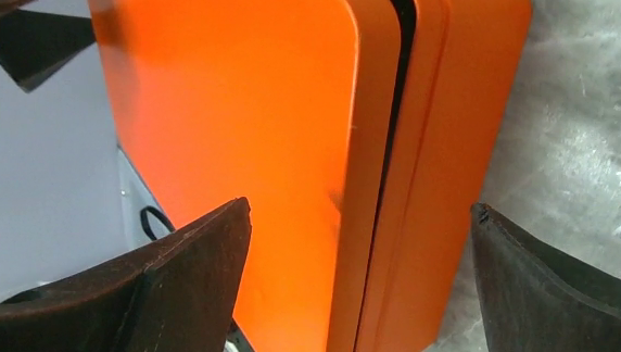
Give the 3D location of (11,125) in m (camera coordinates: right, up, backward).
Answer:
(-0.344, 0.060, -0.592)

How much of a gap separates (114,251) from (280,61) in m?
0.722

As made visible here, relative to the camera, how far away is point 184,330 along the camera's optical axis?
0.347 feet

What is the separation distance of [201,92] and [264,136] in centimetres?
6.0

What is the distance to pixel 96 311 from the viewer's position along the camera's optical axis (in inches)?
2.95

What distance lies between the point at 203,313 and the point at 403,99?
8.2 cm

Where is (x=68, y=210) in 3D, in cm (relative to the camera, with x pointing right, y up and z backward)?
(-33.1, -4.6, -70.4)

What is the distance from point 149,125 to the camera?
12.77 inches

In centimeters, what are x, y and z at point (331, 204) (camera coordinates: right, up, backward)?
(0.7, -0.9, -15.4)

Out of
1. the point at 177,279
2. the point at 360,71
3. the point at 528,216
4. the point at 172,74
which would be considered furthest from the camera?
the point at 172,74

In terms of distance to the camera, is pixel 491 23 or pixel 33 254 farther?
pixel 33 254

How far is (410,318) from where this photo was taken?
0.219m

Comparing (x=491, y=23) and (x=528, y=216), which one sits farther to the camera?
(x=528, y=216)

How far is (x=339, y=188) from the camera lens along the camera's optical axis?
0.148m

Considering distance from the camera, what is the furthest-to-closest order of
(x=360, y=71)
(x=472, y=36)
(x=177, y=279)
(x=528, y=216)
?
(x=528, y=216) → (x=472, y=36) → (x=360, y=71) → (x=177, y=279)

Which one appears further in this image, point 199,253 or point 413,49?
point 413,49

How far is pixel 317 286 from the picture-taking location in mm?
177

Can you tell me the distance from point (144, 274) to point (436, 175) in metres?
0.114

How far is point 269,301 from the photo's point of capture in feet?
0.729

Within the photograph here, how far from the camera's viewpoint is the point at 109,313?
7.8 centimetres

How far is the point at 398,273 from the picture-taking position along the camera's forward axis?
19.1 cm

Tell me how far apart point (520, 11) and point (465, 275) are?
127mm

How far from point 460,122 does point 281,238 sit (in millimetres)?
84
